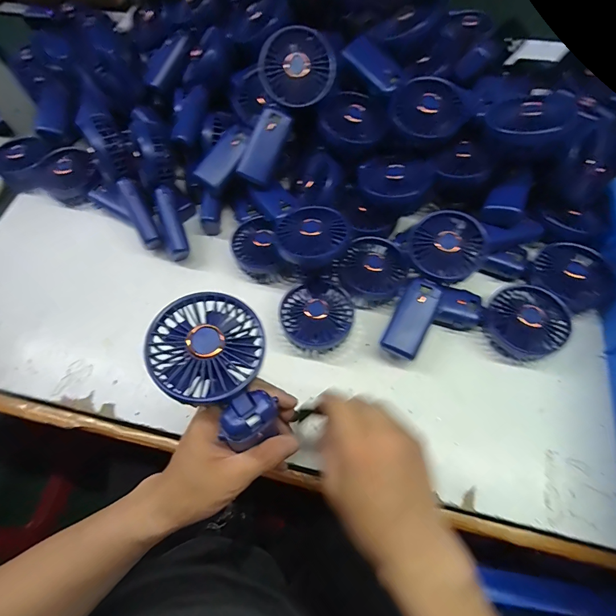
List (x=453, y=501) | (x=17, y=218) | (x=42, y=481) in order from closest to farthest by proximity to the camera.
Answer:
(x=453, y=501)
(x=17, y=218)
(x=42, y=481)

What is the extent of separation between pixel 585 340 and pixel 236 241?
0.447 m

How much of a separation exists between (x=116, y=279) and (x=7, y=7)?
1028 millimetres

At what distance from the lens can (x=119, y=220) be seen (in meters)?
0.548

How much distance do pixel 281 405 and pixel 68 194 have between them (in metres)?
0.491

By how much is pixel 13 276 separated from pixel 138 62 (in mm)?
399

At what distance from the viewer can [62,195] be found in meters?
0.557

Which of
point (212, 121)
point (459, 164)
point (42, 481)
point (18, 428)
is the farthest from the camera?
point (42, 481)

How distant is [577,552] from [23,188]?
85.9 centimetres

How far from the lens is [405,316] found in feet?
1.360

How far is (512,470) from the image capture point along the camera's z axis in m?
0.382

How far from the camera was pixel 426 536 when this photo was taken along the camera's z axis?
0.245m

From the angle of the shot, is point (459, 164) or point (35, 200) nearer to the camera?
point (459, 164)

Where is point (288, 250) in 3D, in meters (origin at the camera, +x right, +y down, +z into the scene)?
(-0.021, -0.064, 0.406)

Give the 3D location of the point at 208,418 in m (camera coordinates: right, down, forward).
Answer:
(-0.078, 0.087, 0.287)

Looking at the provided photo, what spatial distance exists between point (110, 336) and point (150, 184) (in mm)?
204

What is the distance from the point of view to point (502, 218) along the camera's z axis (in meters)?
0.445

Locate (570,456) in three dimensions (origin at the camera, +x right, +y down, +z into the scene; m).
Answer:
(0.276, 0.156, 0.382)

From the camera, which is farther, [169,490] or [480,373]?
[480,373]

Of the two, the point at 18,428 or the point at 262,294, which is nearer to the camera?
the point at 262,294

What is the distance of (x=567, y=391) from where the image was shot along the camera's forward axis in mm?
417

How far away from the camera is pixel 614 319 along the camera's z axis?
41.1 centimetres

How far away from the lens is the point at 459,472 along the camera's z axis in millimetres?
383
